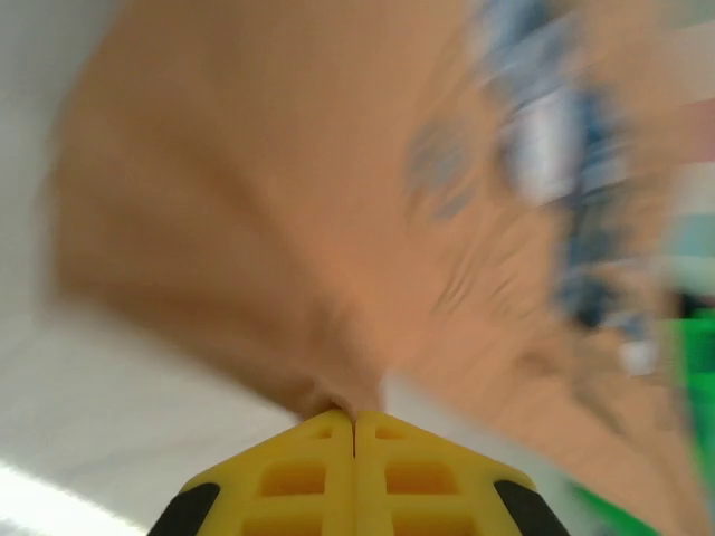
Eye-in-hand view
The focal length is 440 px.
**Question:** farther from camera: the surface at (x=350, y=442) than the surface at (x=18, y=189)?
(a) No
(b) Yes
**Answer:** a

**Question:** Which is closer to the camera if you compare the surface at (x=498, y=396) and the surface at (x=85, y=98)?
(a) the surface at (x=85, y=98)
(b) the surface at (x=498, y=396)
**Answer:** a

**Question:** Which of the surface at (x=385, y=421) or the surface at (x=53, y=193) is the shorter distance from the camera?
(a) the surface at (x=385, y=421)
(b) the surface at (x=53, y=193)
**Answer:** a

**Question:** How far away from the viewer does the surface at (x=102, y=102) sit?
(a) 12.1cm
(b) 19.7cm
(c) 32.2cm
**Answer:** b

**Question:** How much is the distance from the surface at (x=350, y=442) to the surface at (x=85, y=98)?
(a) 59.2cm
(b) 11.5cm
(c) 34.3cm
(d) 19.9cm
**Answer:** d

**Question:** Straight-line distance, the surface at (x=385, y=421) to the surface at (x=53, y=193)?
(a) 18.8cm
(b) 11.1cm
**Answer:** a

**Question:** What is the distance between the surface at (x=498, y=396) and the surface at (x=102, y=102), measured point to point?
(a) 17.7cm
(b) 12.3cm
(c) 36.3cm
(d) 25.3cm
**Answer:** c

